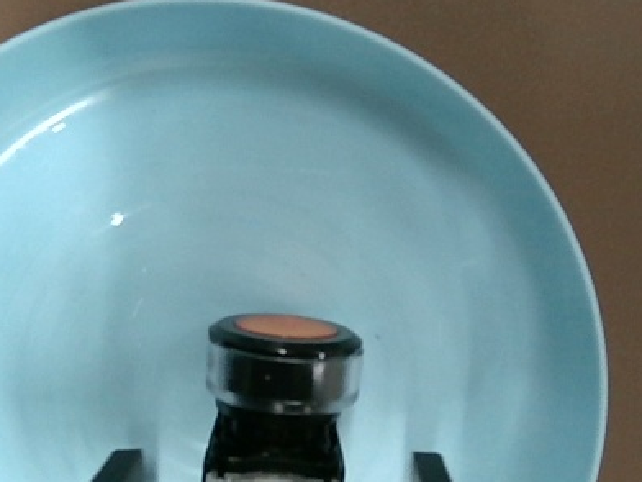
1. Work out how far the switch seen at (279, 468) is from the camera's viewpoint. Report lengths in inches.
4.9
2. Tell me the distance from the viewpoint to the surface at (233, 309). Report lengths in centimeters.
15.8
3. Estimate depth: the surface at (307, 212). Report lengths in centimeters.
15.6
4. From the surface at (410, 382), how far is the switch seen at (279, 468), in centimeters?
4.9
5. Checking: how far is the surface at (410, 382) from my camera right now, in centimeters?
16.1
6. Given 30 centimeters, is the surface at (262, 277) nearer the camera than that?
yes
